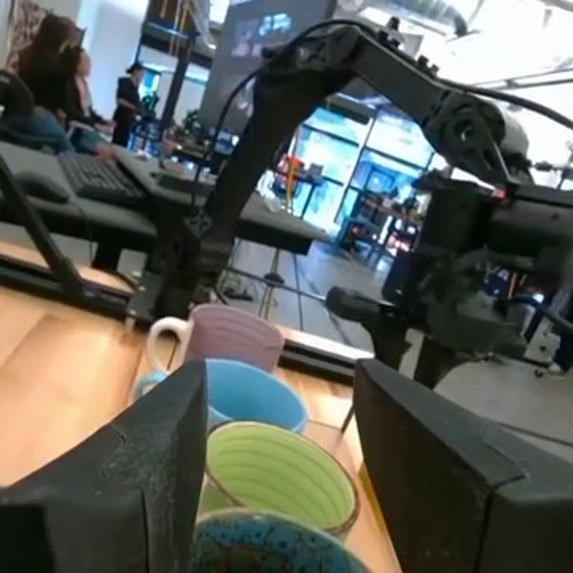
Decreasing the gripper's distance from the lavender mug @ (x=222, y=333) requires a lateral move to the left.
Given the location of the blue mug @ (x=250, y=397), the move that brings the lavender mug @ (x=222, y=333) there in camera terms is 0.023 m to the right, 0.042 m down and 0.063 m back.
